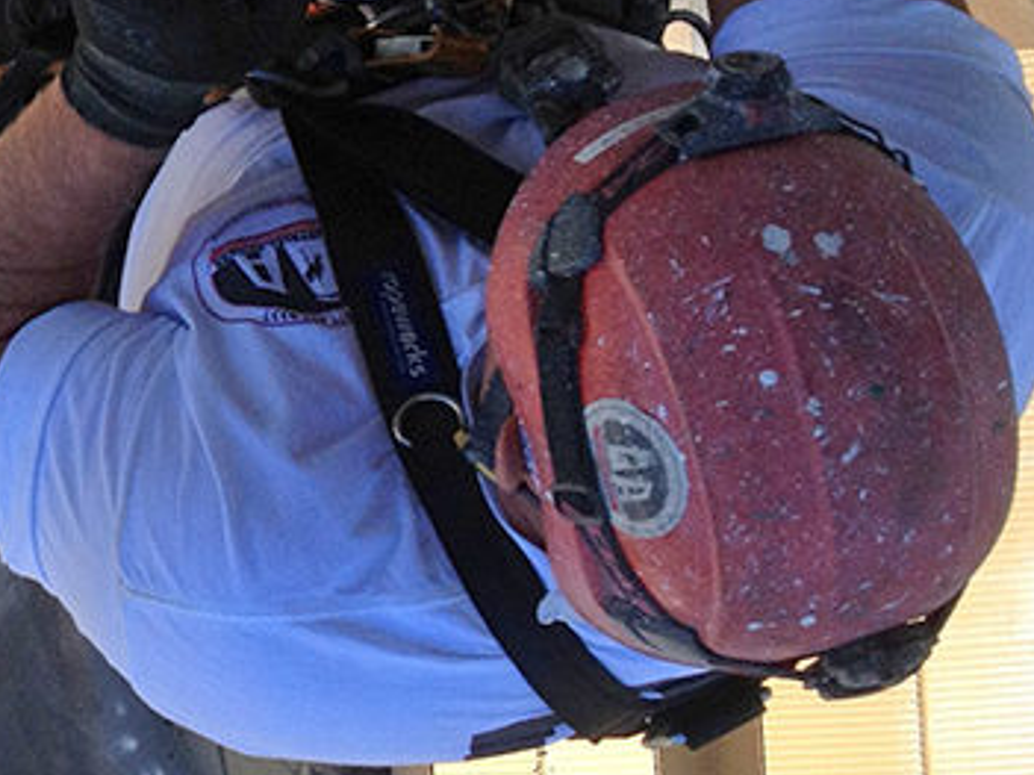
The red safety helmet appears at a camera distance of 132 centimetres.
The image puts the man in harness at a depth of 154 centimetres.
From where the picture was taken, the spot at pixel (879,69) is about 159 centimetres away.
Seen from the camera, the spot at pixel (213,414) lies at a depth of 158 centimetres.
